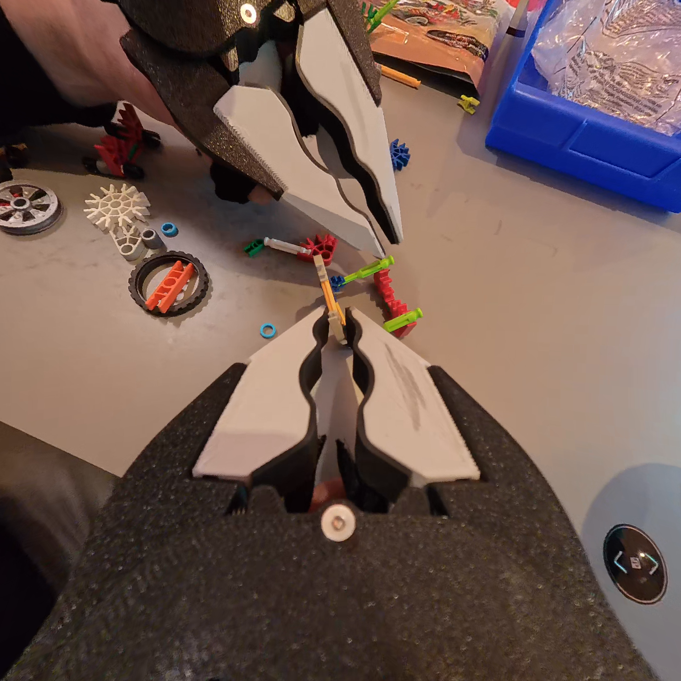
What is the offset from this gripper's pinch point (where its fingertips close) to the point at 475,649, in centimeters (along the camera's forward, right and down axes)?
(-11.4, 1.8, 5.6)

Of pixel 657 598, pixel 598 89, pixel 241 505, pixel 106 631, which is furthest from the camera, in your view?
pixel 598 89

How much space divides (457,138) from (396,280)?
177 millimetres

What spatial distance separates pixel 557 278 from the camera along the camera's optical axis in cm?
22.0

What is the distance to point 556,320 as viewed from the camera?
0.21m

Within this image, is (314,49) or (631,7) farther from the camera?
(631,7)

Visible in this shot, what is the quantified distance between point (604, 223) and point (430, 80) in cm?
22.4

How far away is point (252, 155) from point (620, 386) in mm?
261

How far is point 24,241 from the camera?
182 mm

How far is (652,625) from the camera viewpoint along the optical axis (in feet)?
0.47

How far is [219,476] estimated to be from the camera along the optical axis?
6.3 centimetres

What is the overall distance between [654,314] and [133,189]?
393 millimetres

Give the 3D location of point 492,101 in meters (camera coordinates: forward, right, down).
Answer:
(0.298, 0.159, -0.248)

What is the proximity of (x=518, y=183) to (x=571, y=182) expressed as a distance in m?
0.06

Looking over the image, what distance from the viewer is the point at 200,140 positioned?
0.12 meters

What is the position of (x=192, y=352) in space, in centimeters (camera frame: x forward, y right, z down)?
(16.9, -8.8, 0.7)

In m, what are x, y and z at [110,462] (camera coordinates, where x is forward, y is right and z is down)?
(0.144, -0.116, 0.061)

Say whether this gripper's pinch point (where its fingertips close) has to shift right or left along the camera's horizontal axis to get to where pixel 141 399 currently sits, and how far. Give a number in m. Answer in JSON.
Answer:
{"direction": "left", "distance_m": 0.110}

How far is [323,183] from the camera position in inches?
5.43

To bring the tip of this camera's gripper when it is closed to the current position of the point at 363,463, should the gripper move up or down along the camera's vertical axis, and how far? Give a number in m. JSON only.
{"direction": "down", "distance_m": 0.047}

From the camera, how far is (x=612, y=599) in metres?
0.15

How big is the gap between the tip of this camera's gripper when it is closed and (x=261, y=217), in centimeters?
11.2

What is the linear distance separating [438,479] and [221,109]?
6.07 inches

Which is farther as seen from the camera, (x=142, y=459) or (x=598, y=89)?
(x=598, y=89)

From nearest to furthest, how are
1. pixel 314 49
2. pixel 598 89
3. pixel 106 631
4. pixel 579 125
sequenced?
pixel 106 631 → pixel 314 49 → pixel 579 125 → pixel 598 89

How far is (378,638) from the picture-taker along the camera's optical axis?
39 mm

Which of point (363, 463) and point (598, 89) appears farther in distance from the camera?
point (598, 89)
